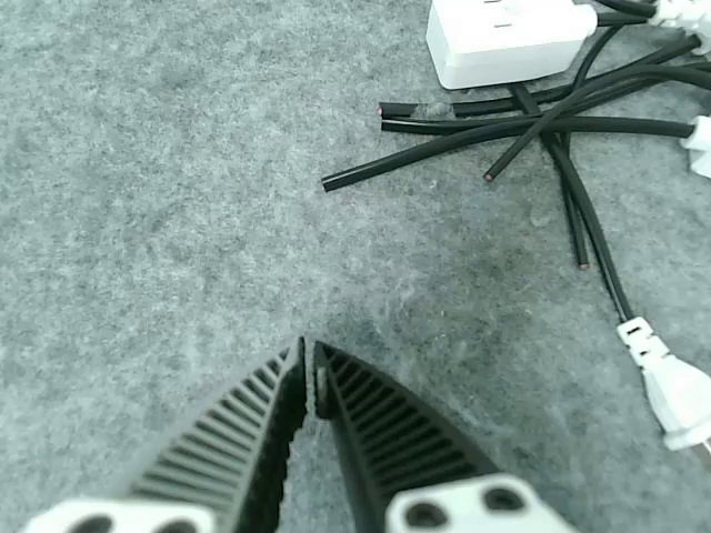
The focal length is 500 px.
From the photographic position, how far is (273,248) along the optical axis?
0.167m

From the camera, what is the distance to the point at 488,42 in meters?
0.167

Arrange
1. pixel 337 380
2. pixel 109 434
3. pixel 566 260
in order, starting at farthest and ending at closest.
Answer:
pixel 566 260 → pixel 109 434 → pixel 337 380

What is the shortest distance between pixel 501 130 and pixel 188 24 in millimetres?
124

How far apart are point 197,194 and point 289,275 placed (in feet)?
0.141

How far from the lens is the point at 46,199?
168mm

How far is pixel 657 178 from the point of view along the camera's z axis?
18.3cm

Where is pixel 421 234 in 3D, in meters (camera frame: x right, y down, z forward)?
(0.023, -0.011, 0.171)

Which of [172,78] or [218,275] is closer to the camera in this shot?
[218,275]

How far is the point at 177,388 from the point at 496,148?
0.445 feet

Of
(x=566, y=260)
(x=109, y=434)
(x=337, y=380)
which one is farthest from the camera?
(x=566, y=260)

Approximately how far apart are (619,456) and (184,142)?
175 mm

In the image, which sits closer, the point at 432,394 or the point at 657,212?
the point at 432,394

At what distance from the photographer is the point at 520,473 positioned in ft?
0.493

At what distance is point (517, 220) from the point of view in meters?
0.175

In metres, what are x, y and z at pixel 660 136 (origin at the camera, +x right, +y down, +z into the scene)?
(0.115, -0.049, 0.189)

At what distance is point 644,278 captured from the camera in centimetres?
17.1

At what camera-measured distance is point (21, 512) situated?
0.459ft

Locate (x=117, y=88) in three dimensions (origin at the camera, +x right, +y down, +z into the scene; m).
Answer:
(-0.085, -0.064, 0.181)

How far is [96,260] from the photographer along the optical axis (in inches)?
6.41

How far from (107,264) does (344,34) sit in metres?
0.121

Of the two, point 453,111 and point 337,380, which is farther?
point 453,111

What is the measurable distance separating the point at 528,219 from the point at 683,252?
55 mm
